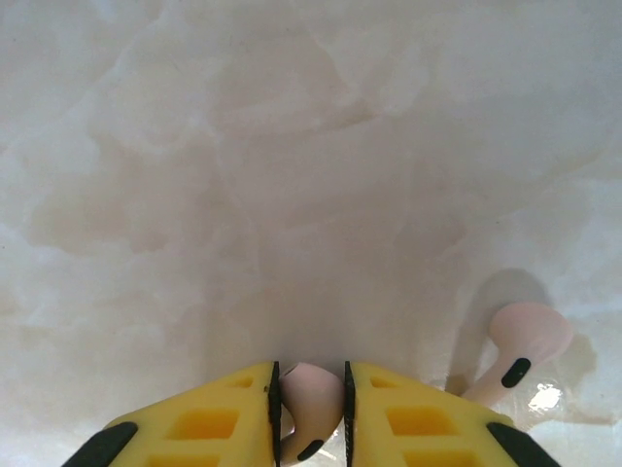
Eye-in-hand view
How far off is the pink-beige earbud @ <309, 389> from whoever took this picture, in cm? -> 8.6 cm
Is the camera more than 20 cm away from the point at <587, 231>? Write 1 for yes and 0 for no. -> 0
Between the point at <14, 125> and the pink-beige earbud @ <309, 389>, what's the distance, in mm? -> 92 mm
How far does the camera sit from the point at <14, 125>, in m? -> 0.089 m
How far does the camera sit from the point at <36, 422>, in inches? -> 3.9 in
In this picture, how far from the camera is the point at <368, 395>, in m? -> 0.072 m
